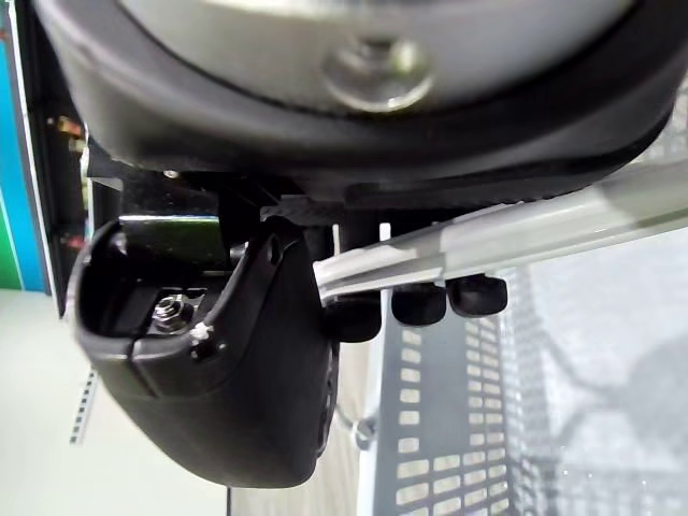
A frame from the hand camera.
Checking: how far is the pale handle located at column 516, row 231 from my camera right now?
7.5 cm.
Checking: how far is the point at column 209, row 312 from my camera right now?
5.4 cm.
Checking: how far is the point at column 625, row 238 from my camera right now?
7.2 cm.
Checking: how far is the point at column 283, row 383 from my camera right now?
7.2 cm.
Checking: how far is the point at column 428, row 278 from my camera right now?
9.5 cm.
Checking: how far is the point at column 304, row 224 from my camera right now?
9.6 cm.
